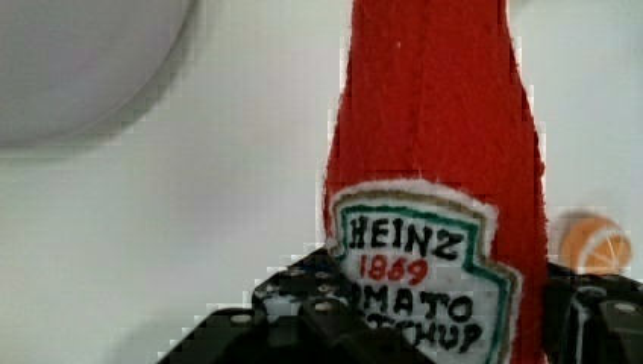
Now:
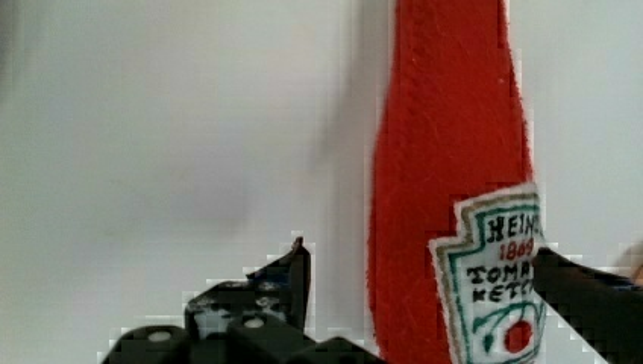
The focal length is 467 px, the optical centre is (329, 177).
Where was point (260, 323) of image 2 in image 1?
on the gripper
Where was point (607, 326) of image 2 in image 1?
on the gripper
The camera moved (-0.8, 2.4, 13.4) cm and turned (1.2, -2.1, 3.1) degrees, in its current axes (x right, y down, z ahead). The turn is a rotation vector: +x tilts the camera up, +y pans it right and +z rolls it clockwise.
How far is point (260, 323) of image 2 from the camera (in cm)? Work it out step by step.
Same point in image 1: it moves with the camera, so can't triangulate
Estimated depth ≈ 10.0 cm
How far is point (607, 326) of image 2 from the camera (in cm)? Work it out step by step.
Same point in image 1: it moves with the camera, so can't triangulate
Estimated depth ≈ 12.8 cm
